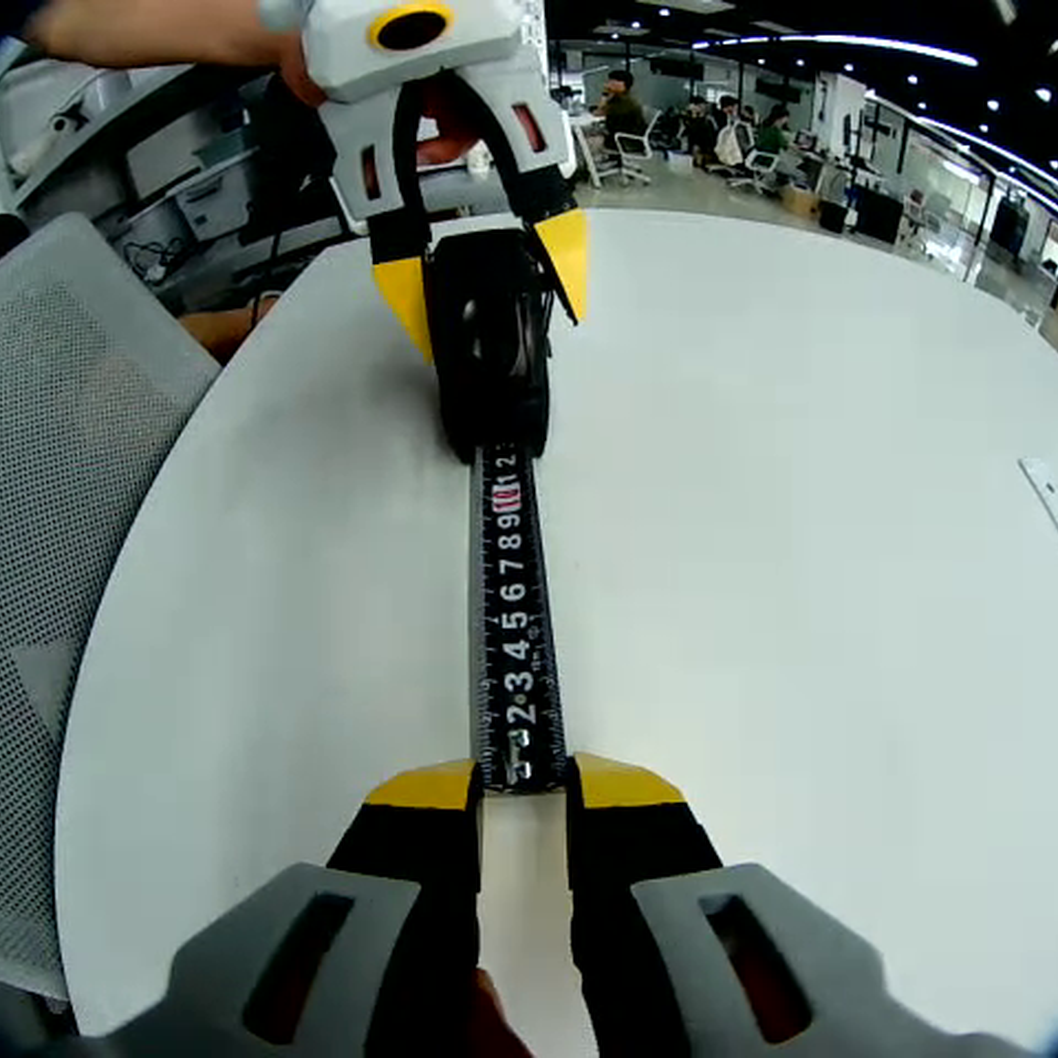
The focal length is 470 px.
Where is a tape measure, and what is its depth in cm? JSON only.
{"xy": [521, 748], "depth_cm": 11.5}
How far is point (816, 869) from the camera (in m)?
0.095
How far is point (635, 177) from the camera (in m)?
3.593
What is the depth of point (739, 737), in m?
0.126
